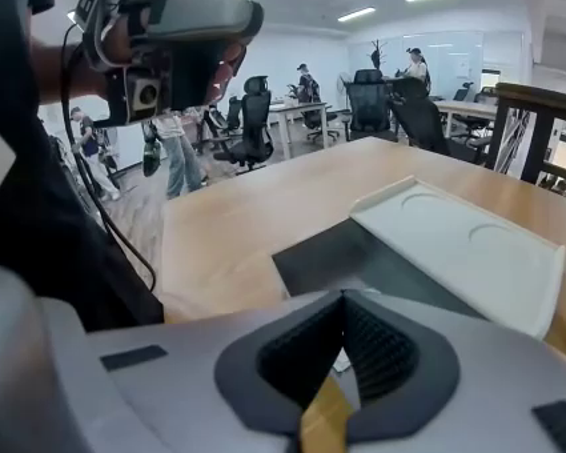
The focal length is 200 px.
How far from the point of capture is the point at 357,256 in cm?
28.2

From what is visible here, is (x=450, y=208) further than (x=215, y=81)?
Yes

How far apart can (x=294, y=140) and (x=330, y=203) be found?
3760 millimetres

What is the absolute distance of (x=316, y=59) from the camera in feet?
14.426

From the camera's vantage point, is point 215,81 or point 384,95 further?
point 384,95

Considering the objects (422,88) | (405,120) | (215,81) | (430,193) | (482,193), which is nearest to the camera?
(215,81)

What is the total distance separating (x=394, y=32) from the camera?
10.276 feet

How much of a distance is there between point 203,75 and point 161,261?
34.4 cm

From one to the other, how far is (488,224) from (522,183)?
414mm

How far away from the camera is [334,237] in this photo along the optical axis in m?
0.267

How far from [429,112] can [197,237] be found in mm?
1232

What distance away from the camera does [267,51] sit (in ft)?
13.432

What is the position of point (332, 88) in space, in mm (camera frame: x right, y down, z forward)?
(1280, -4089, 4967)

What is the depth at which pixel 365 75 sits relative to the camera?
1743mm

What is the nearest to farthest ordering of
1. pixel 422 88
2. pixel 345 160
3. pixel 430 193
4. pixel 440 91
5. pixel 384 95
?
pixel 430 193 → pixel 345 160 → pixel 422 88 → pixel 384 95 → pixel 440 91

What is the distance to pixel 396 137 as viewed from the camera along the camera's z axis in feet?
5.762

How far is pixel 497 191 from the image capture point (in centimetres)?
30.1

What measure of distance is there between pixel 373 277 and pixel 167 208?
0.553 m

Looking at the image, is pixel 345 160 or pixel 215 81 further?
pixel 345 160

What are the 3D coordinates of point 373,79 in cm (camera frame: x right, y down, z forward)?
(95.6, -168.0, 173.5)

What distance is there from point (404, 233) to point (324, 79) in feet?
20.601

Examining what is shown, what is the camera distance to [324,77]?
473.8 centimetres

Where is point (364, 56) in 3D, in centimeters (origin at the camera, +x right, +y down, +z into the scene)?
(206.1, -485.3, 413.9)
